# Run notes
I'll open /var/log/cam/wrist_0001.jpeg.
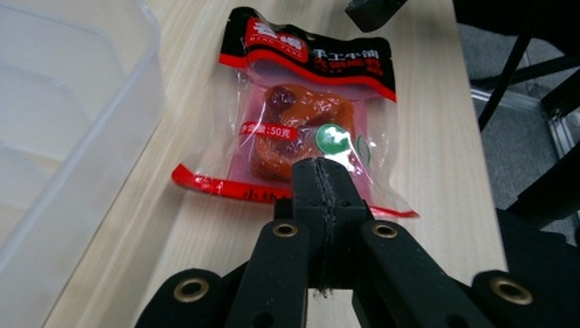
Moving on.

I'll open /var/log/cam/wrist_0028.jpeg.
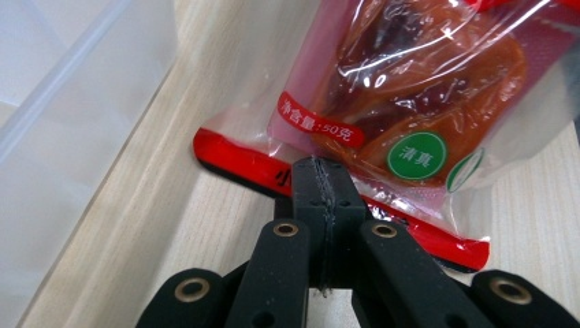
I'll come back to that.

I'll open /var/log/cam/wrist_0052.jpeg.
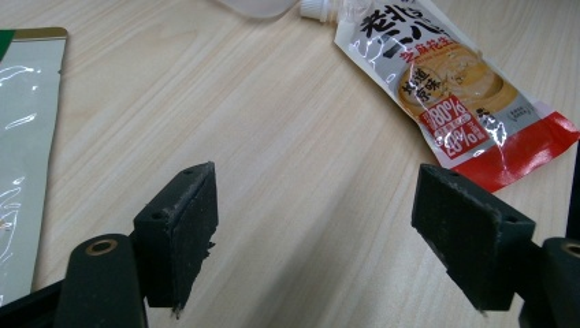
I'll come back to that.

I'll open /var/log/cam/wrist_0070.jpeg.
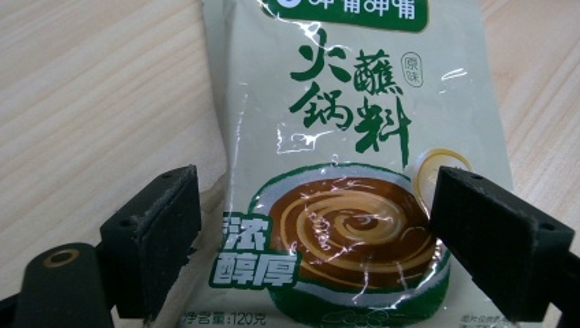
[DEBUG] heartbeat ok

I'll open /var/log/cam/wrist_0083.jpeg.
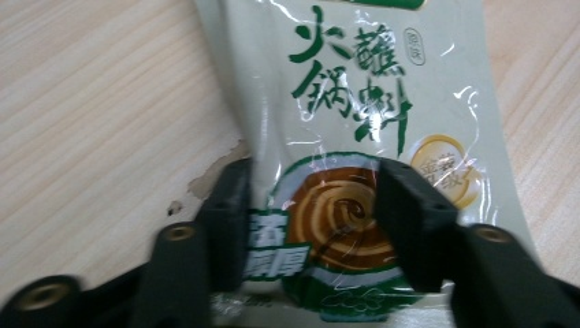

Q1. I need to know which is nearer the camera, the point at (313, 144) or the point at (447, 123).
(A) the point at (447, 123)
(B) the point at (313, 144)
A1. B

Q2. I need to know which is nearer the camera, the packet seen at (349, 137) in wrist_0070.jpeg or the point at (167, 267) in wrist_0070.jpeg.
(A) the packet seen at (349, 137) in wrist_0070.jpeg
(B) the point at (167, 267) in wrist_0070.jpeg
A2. B

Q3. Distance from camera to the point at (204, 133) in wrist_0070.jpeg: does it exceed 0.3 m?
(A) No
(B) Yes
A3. A

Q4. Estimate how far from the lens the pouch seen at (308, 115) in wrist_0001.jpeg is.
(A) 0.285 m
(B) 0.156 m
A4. B

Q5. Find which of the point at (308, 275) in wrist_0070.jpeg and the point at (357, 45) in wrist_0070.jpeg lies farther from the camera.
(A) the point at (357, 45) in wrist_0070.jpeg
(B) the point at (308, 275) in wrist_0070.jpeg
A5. A

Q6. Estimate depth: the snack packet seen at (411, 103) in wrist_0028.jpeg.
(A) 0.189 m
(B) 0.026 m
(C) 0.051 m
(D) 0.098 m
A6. D

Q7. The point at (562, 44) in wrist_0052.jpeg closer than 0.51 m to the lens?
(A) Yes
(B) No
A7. A

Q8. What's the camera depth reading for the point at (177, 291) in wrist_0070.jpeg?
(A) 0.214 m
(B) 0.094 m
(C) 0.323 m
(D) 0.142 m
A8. B

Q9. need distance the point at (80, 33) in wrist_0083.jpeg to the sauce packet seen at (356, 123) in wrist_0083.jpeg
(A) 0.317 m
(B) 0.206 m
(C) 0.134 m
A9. C

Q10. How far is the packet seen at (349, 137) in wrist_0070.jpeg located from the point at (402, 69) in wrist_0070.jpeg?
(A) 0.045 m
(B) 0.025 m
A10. A

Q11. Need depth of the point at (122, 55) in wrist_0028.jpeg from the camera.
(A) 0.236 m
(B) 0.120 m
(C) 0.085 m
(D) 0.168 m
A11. C

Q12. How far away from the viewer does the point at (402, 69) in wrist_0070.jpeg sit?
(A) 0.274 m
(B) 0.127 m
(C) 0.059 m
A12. B

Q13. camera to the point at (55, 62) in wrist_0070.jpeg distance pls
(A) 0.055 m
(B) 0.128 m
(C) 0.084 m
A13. B

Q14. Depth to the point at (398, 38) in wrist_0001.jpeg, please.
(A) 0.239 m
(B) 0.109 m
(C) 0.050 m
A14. A

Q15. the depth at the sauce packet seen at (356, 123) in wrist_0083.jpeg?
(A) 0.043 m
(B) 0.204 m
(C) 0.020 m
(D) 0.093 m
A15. D

